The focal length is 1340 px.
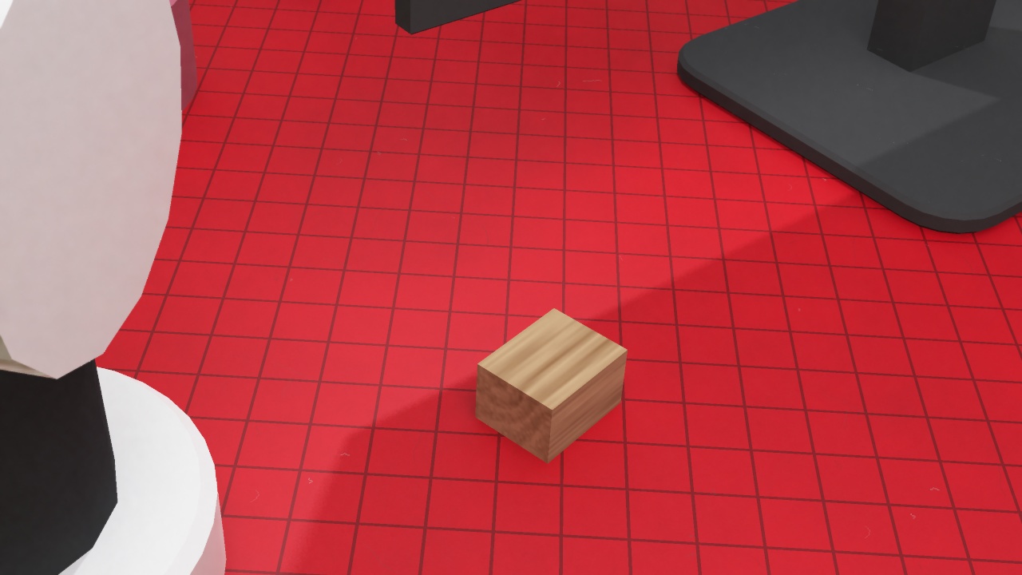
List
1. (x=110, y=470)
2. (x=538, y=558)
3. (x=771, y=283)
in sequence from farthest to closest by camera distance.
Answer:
(x=771, y=283)
(x=538, y=558)
(x=110, y=470)

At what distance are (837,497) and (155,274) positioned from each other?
0.248 meters

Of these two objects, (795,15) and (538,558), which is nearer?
(538,558)

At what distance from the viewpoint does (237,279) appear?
0.480 meters

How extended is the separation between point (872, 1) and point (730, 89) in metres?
0.123

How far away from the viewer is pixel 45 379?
299 millimetres

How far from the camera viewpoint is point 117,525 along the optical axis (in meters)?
0.343

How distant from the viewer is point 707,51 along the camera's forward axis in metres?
0.609

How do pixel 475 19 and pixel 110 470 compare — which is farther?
pixel 475 19

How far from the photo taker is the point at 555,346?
424mm

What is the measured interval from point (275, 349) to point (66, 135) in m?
0.201

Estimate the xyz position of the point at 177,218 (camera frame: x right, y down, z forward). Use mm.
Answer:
(-126, -26, 507)

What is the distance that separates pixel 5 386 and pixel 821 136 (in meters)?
0.367

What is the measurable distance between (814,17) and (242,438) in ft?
1.198

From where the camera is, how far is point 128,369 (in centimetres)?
44.0

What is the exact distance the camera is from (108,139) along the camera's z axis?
10.83 inches

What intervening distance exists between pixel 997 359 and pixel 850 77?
17.8 centimetres

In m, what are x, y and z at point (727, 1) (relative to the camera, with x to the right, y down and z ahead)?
(0.109, -0.144, 0.672)

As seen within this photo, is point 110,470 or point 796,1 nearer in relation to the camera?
point 110,470

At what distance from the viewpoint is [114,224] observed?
0.284 m

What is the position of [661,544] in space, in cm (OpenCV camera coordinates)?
(4.4, 7.5, 39.2)

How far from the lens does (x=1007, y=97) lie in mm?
588

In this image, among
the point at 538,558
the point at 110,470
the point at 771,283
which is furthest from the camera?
the point at 771,283
